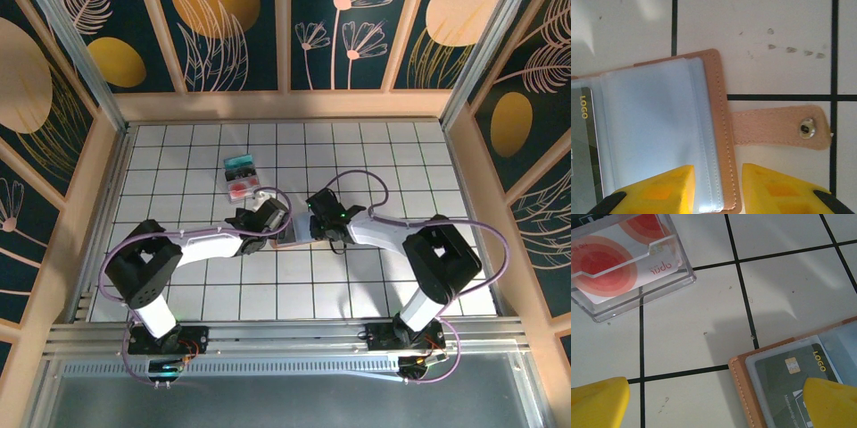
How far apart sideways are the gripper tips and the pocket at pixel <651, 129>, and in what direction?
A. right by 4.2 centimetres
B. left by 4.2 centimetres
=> B
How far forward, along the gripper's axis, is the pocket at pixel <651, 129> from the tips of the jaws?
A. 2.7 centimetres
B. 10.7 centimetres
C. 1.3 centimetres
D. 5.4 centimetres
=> A
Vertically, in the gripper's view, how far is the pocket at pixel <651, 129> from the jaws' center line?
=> up by 1.0 centimetres
